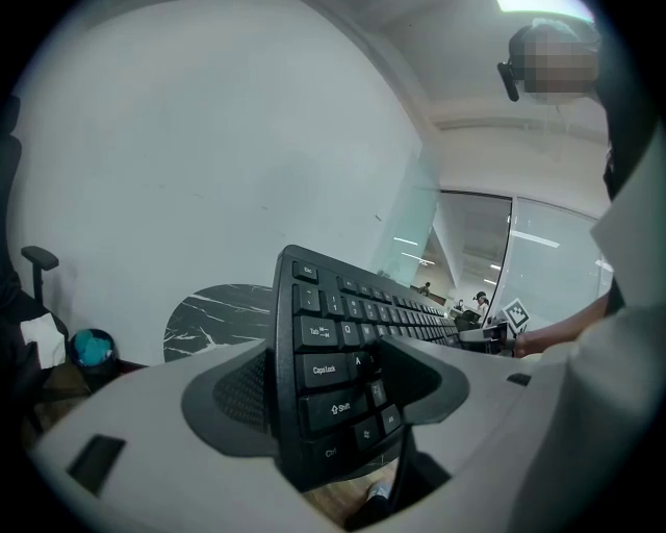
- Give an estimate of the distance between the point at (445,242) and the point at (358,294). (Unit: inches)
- 153.1in.
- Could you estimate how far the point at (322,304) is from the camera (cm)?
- 10.5cm.
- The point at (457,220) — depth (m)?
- 2.475m.
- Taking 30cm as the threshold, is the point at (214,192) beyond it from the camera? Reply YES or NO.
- YES.
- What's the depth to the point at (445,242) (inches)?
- 120.0in.
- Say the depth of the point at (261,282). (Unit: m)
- 0.740m.
